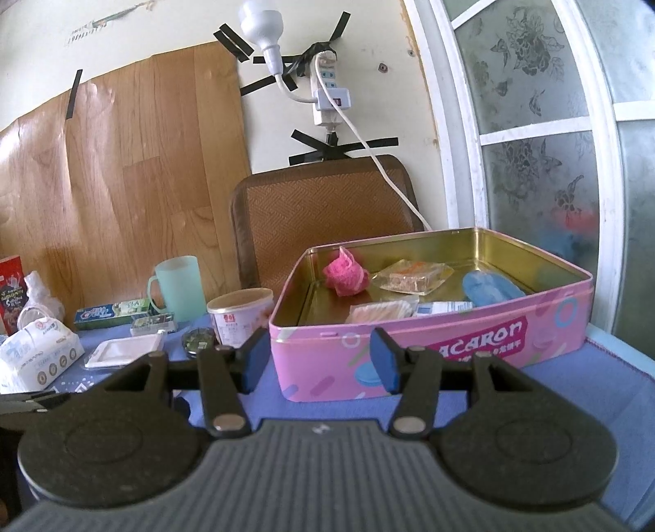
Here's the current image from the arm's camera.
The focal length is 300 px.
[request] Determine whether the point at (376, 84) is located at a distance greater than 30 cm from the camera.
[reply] yes
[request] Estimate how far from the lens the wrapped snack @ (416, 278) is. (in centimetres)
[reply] 40 cm
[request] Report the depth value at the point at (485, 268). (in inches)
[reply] 18 in
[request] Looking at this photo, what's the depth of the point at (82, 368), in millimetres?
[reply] 310 mm
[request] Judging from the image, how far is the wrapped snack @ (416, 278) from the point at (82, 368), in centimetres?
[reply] 49 cm
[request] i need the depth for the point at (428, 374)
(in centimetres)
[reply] 8 cm
